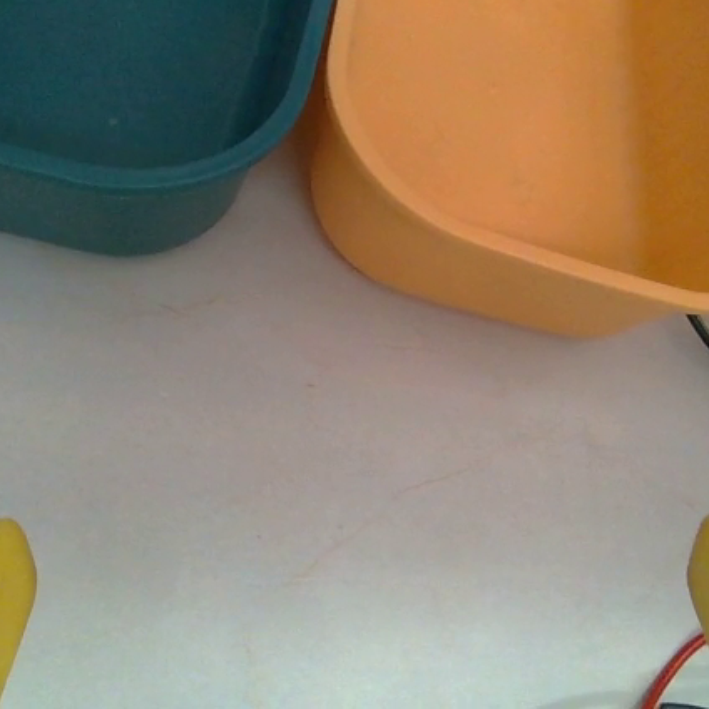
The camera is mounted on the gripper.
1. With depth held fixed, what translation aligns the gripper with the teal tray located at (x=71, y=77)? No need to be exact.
4 inches to the left and 2 inches up.
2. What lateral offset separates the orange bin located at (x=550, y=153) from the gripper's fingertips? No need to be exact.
3 inches to the right.
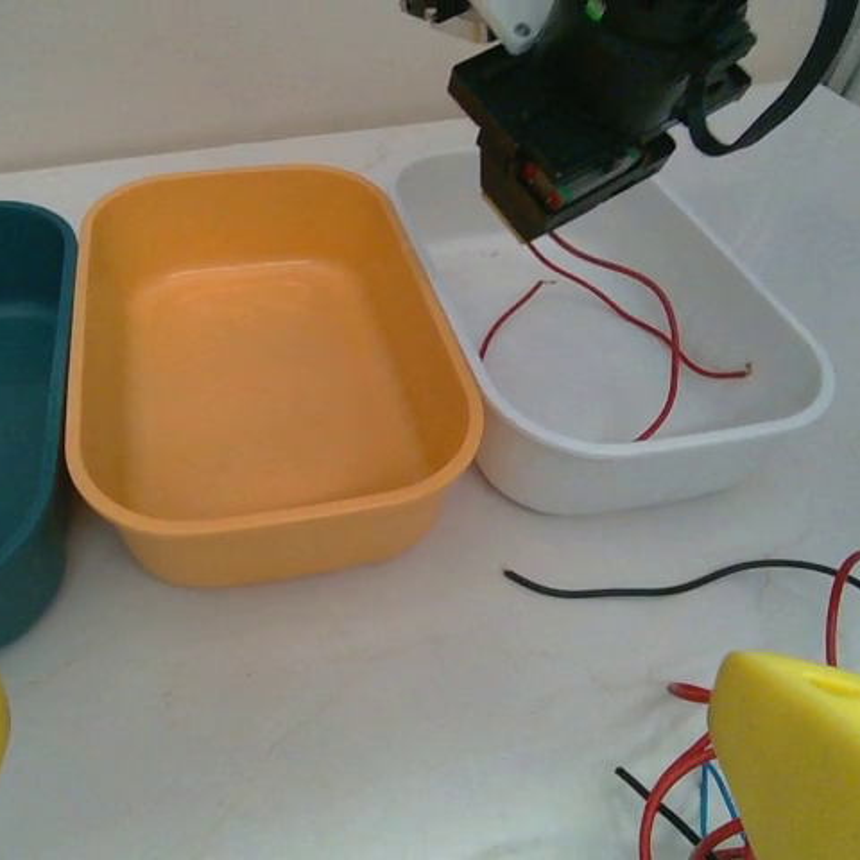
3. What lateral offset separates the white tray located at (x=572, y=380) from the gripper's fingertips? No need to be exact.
5 inches to the right.
